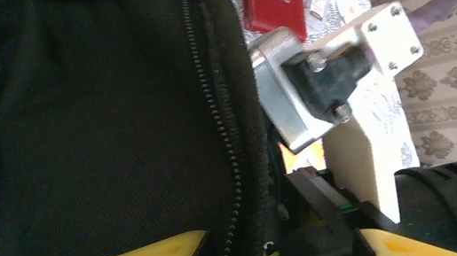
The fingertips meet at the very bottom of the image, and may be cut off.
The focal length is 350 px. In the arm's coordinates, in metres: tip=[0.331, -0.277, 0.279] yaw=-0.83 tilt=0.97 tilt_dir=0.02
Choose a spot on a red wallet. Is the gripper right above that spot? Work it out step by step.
Red wallet: pixel (272, 3)
Where the gripper would land: (61, 216)
Error right in the picture: about 0.212 m
Error up in the picture: about 0.264 m
Picture right, in the arm's axes = (cos(yaw), sin(yaw)) = (cos(-0.83), sin(-0.83)) = (0.675, -0.738)
Picture up, in the arm's axes = (-sin(yaw), cos(yaw)) = (0.738, 0.675)
Move = error right * picture right + error up * picture up = 0.212 * (0.675, -0.738) + 0.264 * (0.738, 0.675) = (0.338, 0.022) m
New position = tip + move = (0.331, -0.277) + (0.338, 0.022) = (0.669, -0.255) m
Length of the move = sqrt(0.338^2 + 0.022^2) = 0.339 m
Lined up (within 0.02 m)? 0.339 >= 0.02, so no
